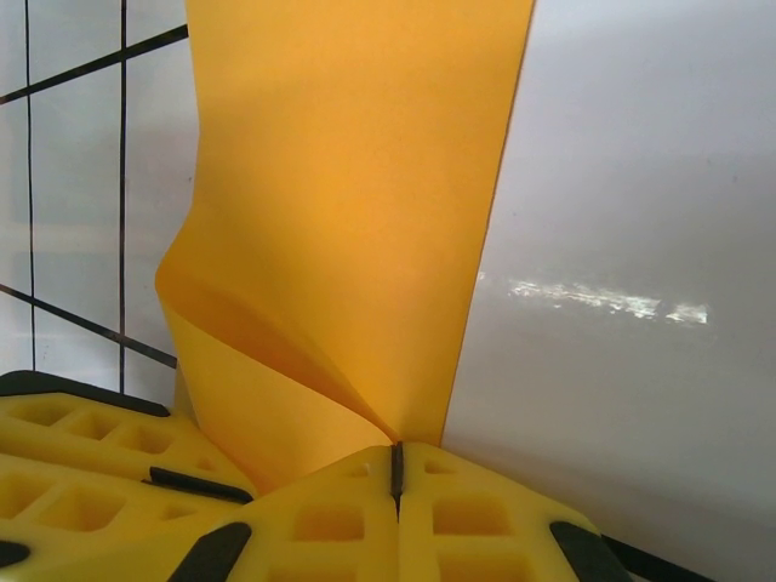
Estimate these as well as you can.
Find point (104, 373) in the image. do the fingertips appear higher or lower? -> Lower
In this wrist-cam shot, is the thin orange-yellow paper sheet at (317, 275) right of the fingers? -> No
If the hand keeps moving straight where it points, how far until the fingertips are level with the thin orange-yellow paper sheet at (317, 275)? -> 30 mm
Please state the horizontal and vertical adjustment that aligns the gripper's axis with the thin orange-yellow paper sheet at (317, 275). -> 18 mm left / 28 mm up
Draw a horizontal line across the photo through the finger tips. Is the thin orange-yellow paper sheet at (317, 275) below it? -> No
